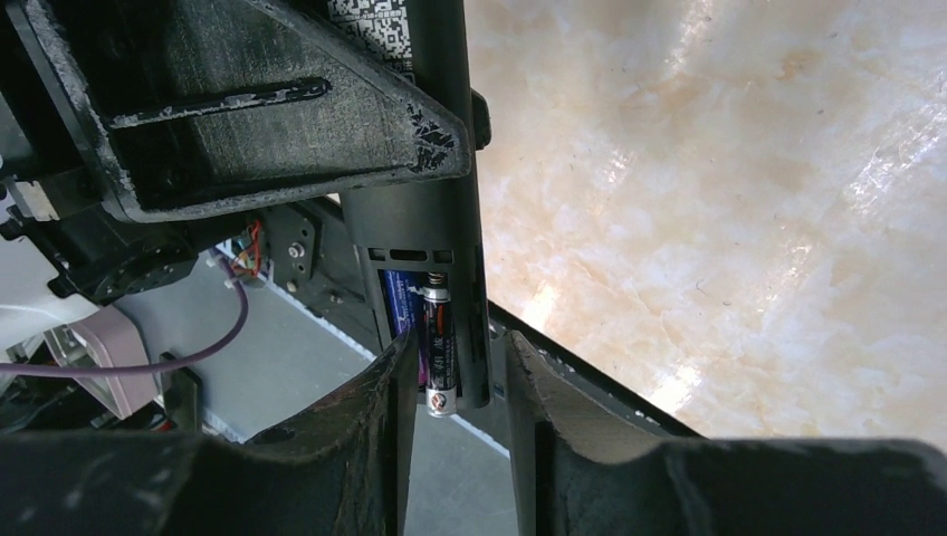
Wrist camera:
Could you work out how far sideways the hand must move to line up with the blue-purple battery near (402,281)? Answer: 1.7 cm left.
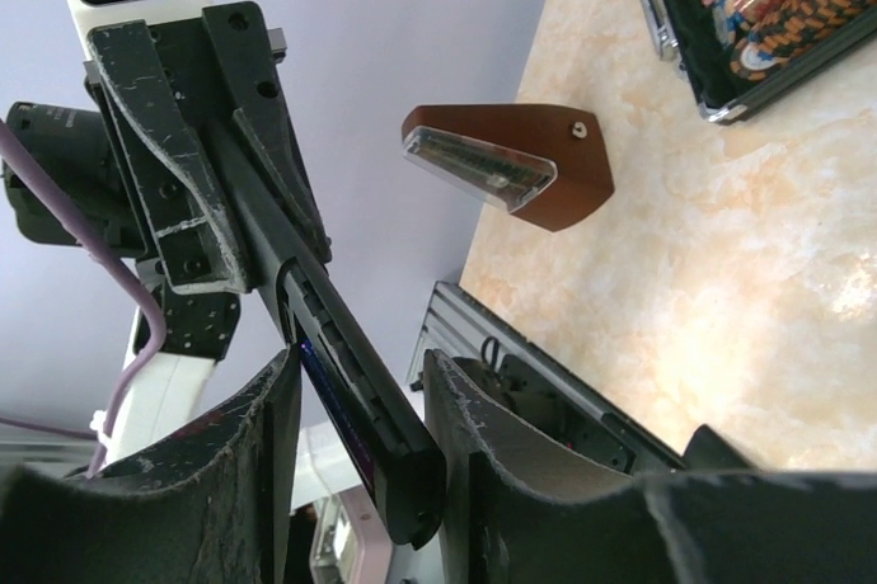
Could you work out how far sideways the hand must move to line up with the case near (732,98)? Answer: 26.4 cm right.
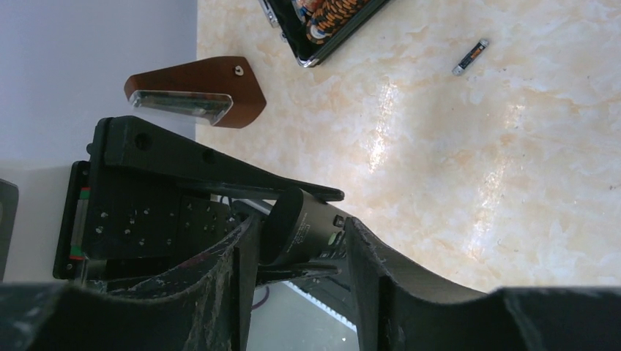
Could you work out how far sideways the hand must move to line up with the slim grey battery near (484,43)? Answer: 18.4 cm right.
